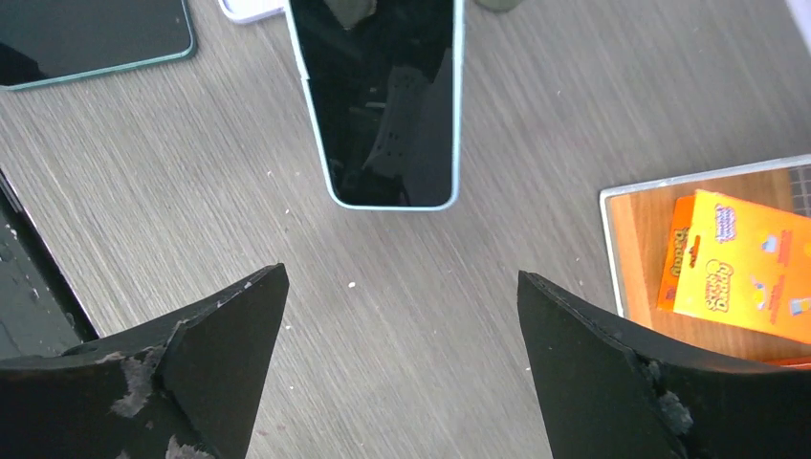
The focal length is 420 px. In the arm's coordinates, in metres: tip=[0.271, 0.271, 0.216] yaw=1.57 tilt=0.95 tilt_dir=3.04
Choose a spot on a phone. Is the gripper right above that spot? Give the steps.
Phone: pixel (379, 50)
Where the gripper would land: (369, 265)
Error right in the image ≈ -0.006 m, ignoring height (the point only appears right of the landing spot because of the viewpoint)
Error up in the image ≈ 0.096 m
Image right, in the arm's axes = (cos(yaw), sin(yaw)) = (cos(1.57), sin(1.57)) = (0.001, 1.000)
Image up, in the arm's axes = (-sin(yaw), cos(yaw)) = (-1.000, 0.001)
Move = error right × image right + error up × image up = -0.006 × (0.001, 1.000) + 0.096 × (-1.000, 0.001) = (-0.096, -0.006) m
Goal = tip + move = (0.271, 0.271) + (-0.096, -0.006) = (0.175, 0.265) m
Length of the move = √((-0.096)² + (-0.006)²) = 0.096 m
Lined up (within 0.02 m)? 0.096 ≥ 0.02, so no
